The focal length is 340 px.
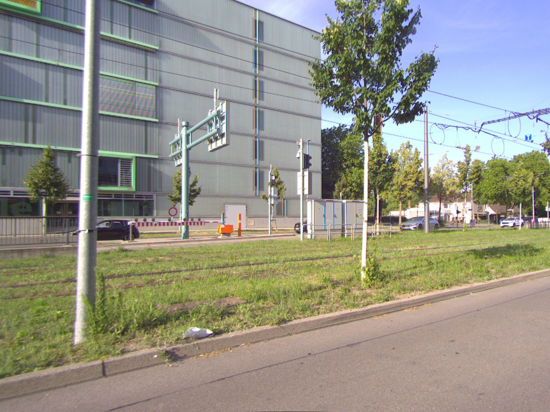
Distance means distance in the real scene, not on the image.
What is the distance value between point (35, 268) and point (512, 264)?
1174cm

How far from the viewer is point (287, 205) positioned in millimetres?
43956

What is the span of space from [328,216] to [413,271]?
11797mm

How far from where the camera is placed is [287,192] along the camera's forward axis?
44014 mm

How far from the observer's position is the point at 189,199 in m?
32.3

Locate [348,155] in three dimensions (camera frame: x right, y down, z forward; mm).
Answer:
(11258, -7460, 51110)

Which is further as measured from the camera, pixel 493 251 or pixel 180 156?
pixel 180 156

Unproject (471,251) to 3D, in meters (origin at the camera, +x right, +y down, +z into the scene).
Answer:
(7.40, 1.64, 12.42)

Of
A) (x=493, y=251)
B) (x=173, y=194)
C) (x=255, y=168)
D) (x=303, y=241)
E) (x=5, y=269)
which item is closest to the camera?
(x=5, y=269)

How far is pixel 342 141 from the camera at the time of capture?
48.5m

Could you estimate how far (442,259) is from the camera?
9.95m

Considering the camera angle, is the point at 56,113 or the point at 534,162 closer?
the point at 56,113

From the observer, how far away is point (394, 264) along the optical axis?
367 inches

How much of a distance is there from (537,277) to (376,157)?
14.3m

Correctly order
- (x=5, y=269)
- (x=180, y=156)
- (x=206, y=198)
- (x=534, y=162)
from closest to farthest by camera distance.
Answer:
(x=5, y=269)
(x=180, y=156)
(x=206, y=198)
(x=534, y=162)

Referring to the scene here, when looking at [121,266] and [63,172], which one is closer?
[121,266]

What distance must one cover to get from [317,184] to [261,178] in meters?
9.03

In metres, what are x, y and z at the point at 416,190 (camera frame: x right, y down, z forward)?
(19.73, -2.06, 46.14)

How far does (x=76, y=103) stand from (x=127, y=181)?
106 feet

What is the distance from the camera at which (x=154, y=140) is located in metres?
35.5

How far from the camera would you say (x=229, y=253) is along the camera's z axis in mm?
11150

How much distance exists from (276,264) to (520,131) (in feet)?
58.2

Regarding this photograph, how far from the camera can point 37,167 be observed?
1005 inches
